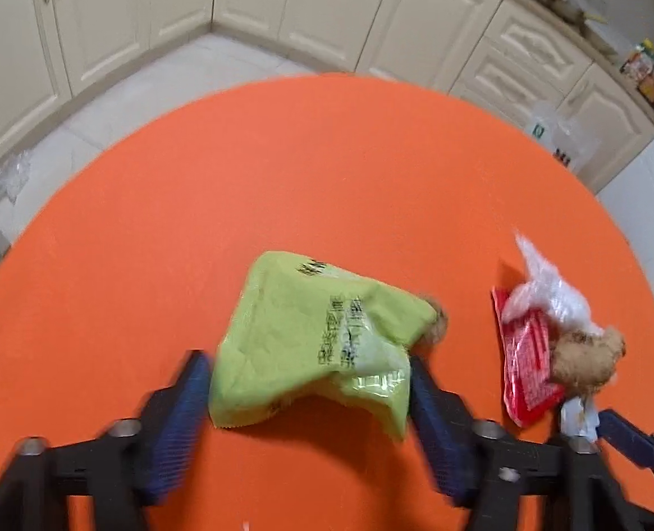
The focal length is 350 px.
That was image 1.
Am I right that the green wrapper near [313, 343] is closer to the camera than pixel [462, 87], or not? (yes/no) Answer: yes
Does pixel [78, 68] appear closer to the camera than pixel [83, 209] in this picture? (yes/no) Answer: no
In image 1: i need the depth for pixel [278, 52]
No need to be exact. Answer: 149 cm
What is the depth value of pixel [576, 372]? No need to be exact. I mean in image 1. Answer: 16 cm
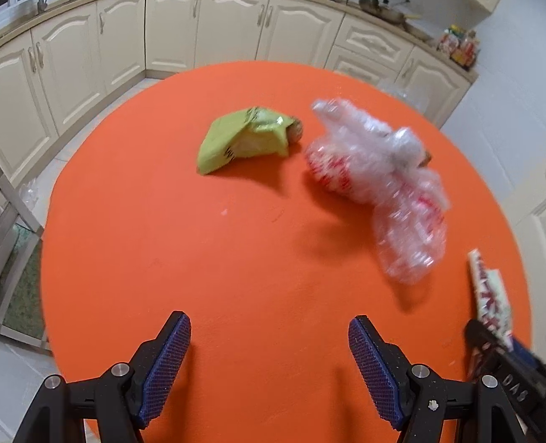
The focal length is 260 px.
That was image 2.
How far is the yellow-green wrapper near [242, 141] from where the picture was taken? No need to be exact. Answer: 23 cm
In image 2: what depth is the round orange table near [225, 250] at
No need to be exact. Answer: 19 cm
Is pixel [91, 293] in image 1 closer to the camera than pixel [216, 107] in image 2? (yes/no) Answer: yes
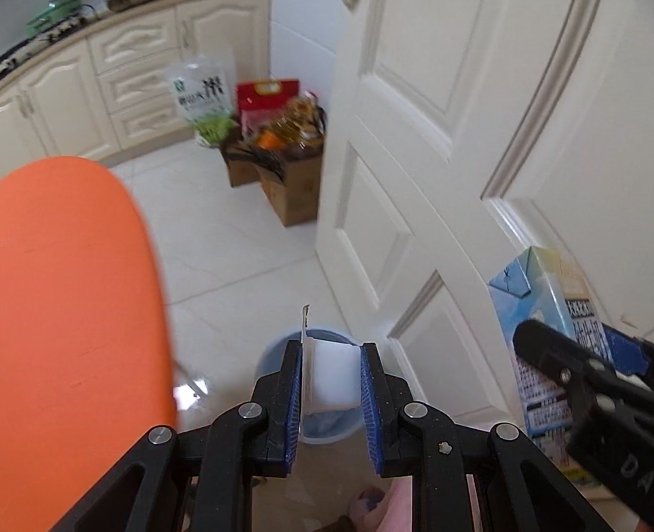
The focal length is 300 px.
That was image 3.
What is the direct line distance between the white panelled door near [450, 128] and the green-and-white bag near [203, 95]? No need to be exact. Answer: 125 cm
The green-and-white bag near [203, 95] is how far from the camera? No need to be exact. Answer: 117 cm
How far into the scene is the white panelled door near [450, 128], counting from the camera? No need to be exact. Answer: 33 cm
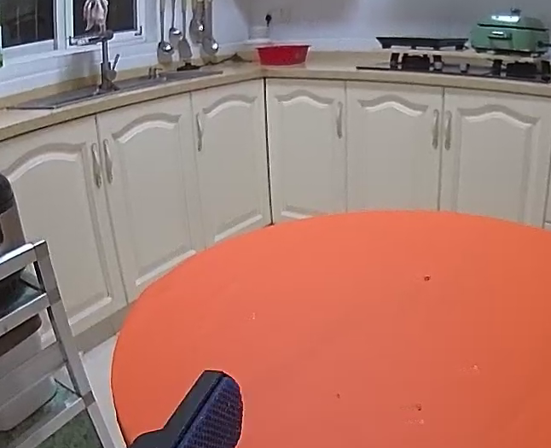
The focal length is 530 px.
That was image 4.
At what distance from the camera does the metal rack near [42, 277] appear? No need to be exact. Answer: 111 cm
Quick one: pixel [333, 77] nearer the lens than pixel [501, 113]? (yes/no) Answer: no
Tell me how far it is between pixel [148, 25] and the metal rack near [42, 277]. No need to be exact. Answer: 182 cm
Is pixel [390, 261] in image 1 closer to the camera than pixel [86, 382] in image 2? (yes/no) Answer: no
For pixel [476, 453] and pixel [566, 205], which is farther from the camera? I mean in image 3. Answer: pixel [566, 205]
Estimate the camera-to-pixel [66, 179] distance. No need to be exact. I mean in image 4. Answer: 178 cm
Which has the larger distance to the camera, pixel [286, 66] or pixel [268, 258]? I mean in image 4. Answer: pixel [286, 66]
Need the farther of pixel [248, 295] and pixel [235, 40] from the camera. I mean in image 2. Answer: pixel [235, 40]
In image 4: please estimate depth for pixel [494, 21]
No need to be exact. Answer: 182 cm
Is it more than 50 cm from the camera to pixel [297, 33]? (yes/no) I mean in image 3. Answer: yes
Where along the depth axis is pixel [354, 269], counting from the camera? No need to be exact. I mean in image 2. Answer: 20 cm
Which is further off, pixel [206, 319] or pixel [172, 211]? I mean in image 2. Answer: pixel [172, 211]
